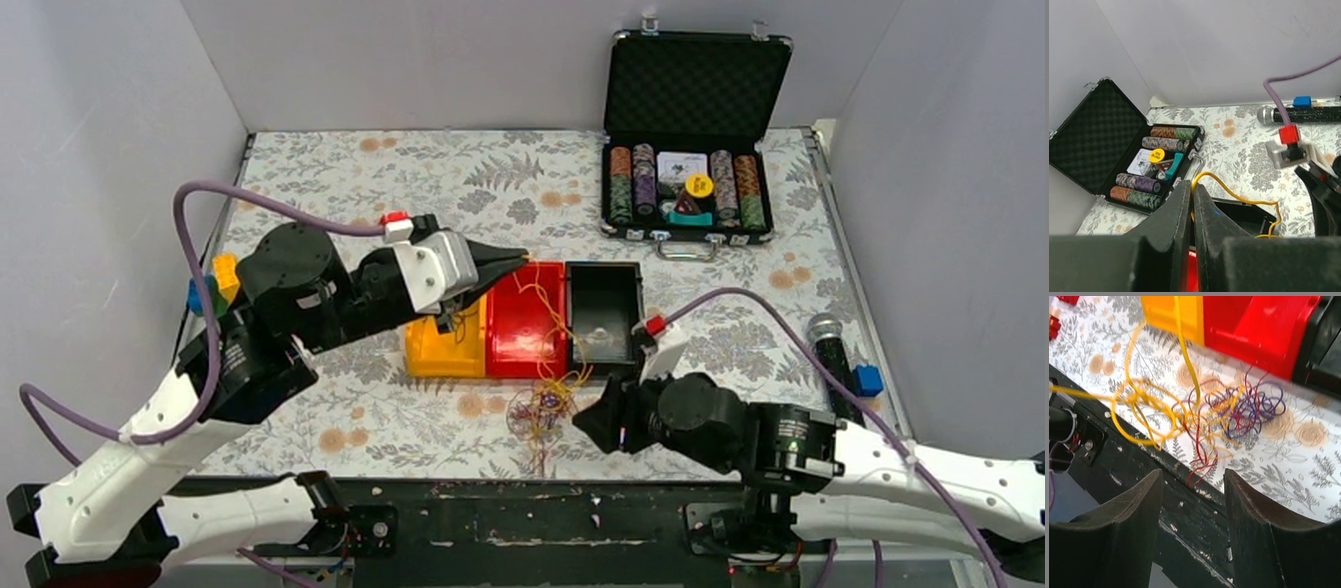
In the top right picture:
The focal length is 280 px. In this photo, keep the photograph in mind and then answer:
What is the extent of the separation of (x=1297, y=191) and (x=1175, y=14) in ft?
1.834

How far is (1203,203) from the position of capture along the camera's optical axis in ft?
0.359

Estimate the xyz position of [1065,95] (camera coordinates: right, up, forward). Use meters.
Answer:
(-0.356, 0.137, 0.753)

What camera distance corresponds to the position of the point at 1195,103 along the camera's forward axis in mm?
1005

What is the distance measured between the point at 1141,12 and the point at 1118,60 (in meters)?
0.187

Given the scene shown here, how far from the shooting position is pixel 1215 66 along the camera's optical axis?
837mm

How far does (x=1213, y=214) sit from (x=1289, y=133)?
0.230 m

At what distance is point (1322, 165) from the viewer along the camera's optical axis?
0.300 m

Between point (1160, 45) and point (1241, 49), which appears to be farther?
point (1160, 45)

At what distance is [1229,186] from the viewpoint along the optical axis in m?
0.682

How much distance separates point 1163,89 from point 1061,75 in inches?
14.66

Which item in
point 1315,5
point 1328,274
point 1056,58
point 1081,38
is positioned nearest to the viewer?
point 1328,274

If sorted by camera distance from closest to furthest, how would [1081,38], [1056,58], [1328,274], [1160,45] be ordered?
1. [1328,274]
2. [1056,58]
3. [1081,38]
4. [1160,45]

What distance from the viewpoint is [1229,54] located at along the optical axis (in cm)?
78.9

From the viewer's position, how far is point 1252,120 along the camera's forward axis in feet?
2.625

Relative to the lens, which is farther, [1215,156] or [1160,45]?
[1160,45]

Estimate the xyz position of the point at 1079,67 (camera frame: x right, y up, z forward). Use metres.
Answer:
(-0.332, 0.223, 0.789)

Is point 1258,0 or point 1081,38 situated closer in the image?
point 1258,0

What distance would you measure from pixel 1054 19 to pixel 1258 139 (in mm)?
624

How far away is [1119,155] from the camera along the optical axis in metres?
0.846

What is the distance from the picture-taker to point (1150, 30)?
830 millimetres

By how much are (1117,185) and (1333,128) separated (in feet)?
1.965

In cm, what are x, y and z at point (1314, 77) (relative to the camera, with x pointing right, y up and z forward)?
(32.4, 18.5, 74.7)
